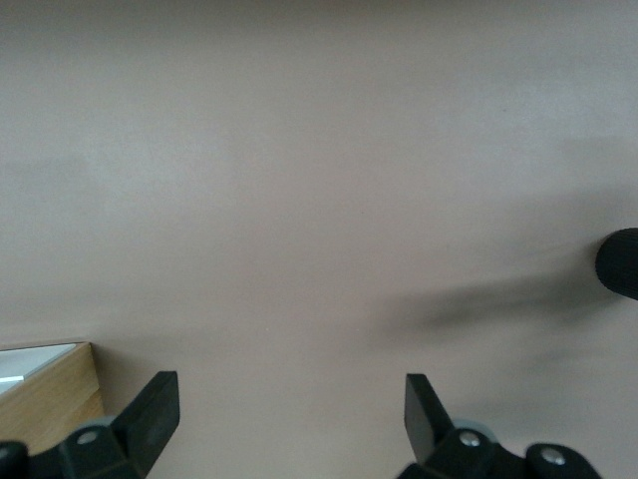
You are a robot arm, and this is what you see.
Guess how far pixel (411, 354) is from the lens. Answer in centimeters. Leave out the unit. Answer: 57
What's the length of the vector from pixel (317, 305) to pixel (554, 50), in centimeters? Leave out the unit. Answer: 48
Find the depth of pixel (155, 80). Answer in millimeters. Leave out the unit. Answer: 524
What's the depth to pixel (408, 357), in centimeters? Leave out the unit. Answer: 57
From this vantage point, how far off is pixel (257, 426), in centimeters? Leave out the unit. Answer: 59
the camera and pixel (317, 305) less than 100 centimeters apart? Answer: Yep.
